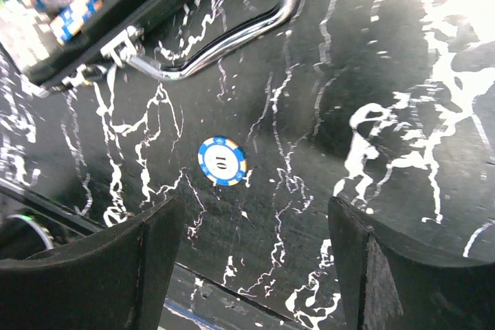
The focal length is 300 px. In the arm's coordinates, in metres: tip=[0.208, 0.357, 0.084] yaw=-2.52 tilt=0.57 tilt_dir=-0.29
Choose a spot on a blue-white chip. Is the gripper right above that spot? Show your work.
Blue-white chip: pixel (221, 155)
Spot straight below the gripper: (293, 154)
Error right in the image ≈ -0.054 m
Error up in the image ≈ -0.007 m
Image right, in the arm's axes = (cos(yaw), sin(yaw)) = (cos(-2.52), sin(-2.52)) = (-0.813, -0.582)
Image up, in the arm's axes = (-sin(yaw), cos(yaw)) = (0.582, -0.813)
Move = error right * image right + error up * image up = -0.054 * (-0.813, -0.582) + (-0.007) * (0.582, -0.813) = (0.040, 0.037) m
Goal = tip + move = (0.208, 0.357) + (0.040, 0.037) = (0.248, 0.394) m
Length of the move = sqrt(0.040^2 + 0.037^2) = 0.054 m
Lined up (within 0.02 m)? 0.054 >= 0.02, so no
